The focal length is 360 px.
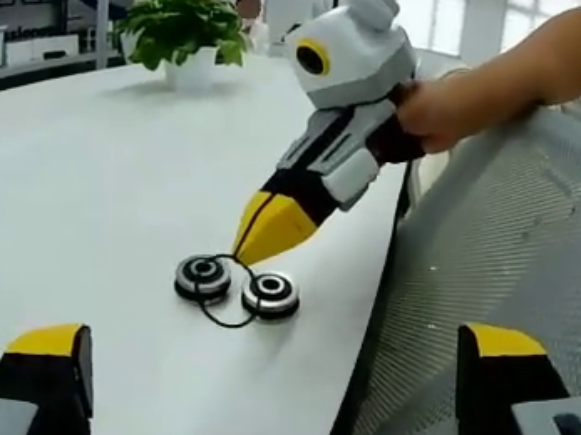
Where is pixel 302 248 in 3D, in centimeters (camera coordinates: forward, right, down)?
(33.9, 1.1, 3.0)

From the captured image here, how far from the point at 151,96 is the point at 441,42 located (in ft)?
18.363

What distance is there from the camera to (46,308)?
0.220m

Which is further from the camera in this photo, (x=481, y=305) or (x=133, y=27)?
(x=133, y=27)

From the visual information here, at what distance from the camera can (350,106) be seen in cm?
23.4

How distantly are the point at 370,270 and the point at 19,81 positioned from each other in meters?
2.844

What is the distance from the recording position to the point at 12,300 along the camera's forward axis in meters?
0.215

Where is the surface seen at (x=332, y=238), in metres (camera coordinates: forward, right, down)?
(0.360, 0.042, 0.022)

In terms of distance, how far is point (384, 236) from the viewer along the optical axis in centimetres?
37.0

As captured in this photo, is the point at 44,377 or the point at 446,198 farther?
the point at 446,198

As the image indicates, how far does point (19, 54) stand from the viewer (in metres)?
1.676

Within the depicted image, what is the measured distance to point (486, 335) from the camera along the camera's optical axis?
0.097 meters

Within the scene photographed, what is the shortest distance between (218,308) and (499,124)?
1.033ft

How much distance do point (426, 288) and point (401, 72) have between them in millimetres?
167

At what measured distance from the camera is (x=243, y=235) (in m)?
0.219

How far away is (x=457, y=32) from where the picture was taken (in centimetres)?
474.8

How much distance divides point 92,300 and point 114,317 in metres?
0.027

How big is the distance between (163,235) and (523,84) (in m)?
0.361

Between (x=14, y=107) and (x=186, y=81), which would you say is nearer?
(x=14, y=107)

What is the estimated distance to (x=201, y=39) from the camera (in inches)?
31.72

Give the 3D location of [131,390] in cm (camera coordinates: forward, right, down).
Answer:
(18.4, -9.6, 11.0)

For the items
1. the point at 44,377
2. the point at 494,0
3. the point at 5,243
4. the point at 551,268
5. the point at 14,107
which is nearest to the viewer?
the point at 44,377

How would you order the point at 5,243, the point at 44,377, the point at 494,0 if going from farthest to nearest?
1. the point at 494,0
2. the point at 5,243
3. the point at 44,377
